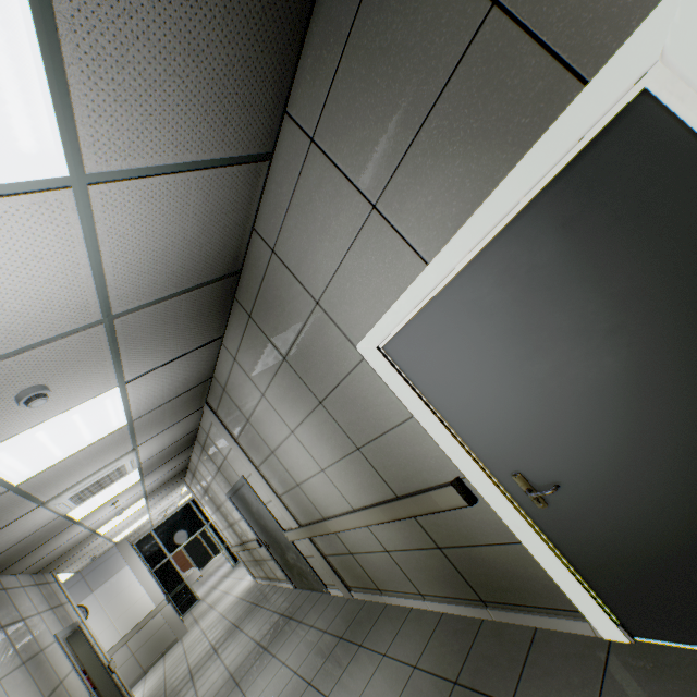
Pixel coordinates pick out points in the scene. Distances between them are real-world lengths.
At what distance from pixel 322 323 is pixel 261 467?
3064 millimetres

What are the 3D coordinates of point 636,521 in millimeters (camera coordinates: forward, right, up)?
(1551, 1282, -768)

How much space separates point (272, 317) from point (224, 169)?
1198 millimetres

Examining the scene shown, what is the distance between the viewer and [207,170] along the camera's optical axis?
69.4 inches

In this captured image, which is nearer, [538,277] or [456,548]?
[538,277]

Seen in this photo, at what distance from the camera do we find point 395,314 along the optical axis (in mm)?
1913

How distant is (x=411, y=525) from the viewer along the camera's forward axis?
2.85 meters

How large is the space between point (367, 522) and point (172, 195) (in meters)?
3.00

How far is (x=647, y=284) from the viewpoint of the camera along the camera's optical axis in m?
1.16

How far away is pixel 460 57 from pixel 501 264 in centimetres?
75

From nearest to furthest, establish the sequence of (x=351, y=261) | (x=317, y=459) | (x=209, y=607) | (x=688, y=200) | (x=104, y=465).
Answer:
(x=688, y=200) < (x=351, y=261) < (x=317, y=459) < (x=104, y=465) < (x=209, y=607)

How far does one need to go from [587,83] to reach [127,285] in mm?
2278

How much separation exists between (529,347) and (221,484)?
6727 millimetres

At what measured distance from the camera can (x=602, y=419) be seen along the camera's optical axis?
1449mm

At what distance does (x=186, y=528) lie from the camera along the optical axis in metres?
14.1

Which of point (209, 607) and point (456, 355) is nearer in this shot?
point (456, 355)

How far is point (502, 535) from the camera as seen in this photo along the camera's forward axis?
7.18 feet

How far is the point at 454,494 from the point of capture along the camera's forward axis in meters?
2.23

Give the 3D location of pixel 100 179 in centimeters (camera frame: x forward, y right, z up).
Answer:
(145, -103, 70)

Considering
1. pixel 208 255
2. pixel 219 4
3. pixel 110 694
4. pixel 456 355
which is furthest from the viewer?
pixel 110 694

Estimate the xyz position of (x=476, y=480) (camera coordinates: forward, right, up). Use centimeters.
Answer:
(208, 77, -79)

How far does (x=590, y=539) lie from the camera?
1753mm
